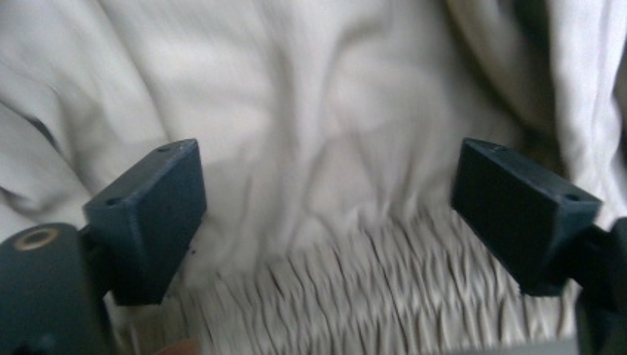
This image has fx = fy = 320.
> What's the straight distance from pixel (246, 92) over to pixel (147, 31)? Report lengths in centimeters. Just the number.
4.5
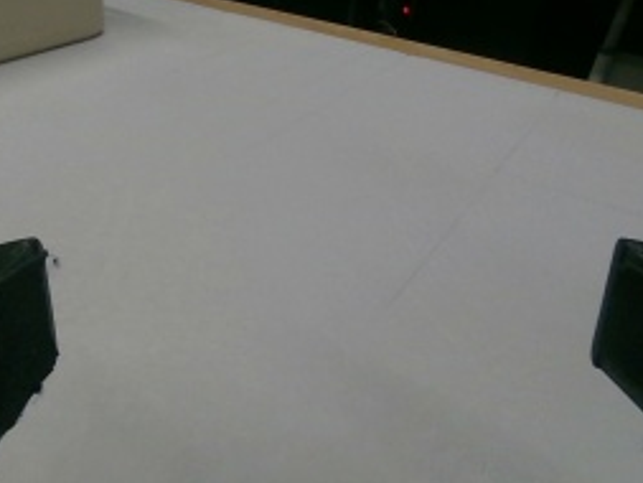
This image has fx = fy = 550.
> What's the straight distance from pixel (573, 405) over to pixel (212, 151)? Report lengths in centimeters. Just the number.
21.1
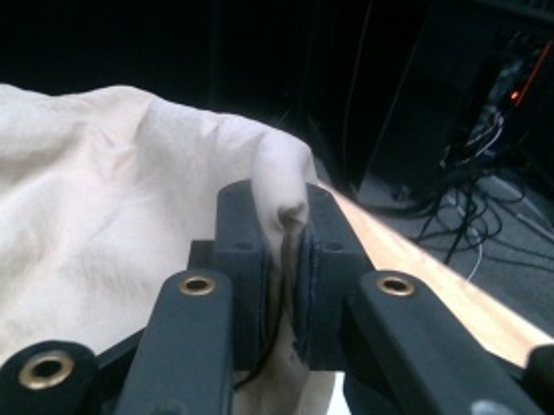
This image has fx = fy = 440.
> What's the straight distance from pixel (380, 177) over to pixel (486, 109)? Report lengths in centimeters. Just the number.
48.4
